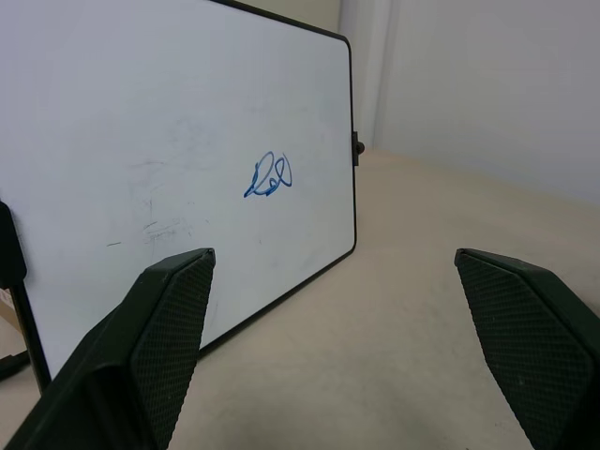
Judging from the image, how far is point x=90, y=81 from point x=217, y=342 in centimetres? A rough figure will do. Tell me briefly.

Best guess: 16 centimetres.

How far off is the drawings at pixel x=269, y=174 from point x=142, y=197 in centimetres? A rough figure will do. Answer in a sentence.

I get 10 centimetres.

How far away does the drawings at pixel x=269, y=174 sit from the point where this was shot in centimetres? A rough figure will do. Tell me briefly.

Roughly 26 centimetres.

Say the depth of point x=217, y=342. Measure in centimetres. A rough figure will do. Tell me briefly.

Roughly 24 centimetres.

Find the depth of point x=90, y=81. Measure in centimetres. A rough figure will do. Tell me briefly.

Somewhere near 15 centimetres.

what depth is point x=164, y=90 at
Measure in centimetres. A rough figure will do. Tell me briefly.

Roughly 18 centimetres.

